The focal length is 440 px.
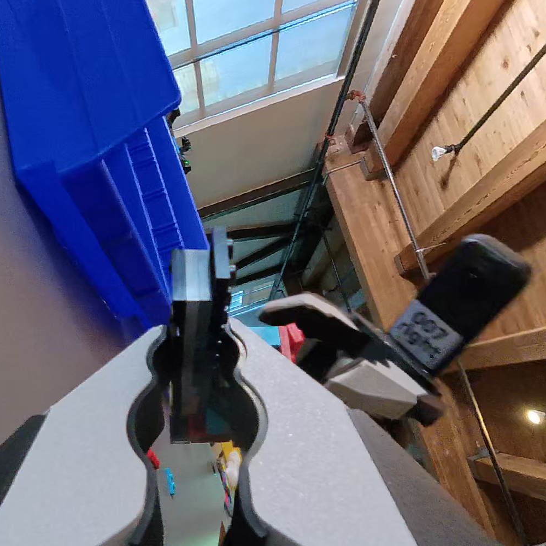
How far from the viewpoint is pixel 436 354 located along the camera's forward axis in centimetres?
30.4

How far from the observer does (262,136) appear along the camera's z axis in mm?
5307

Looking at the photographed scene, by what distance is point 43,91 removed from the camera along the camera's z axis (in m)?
0.275

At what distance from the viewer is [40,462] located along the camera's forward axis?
2.76 inches

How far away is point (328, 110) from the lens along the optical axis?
5.399 meters

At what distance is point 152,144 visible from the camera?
53.5cm

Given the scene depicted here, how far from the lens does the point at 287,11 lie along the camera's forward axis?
4058mm

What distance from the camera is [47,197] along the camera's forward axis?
0.260 metres

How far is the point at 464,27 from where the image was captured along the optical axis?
390.6 centimetres
